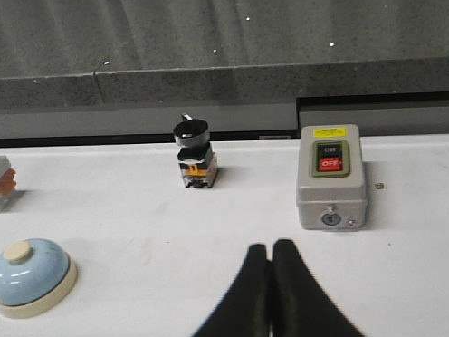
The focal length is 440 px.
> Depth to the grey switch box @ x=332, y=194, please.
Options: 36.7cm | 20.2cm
36.7cm
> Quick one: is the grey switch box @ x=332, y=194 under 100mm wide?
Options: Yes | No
Yes
